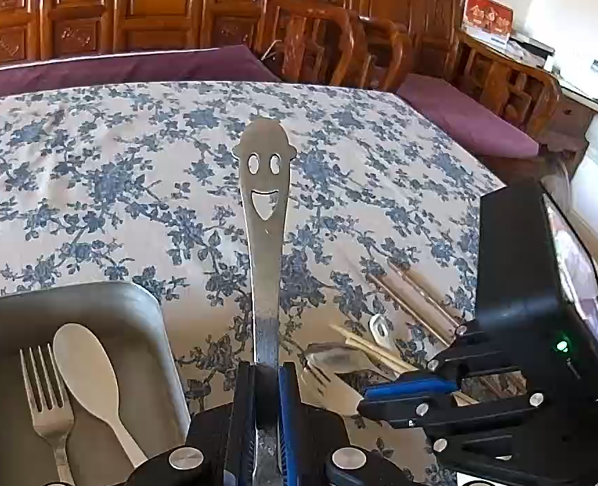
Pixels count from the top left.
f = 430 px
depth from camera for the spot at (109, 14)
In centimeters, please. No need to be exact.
103
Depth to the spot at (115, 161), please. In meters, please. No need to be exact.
0.43
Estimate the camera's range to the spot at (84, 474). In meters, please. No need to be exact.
0.19
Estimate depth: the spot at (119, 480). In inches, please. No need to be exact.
7
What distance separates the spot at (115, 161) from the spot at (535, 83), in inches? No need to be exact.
55
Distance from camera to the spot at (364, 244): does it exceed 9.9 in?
yes
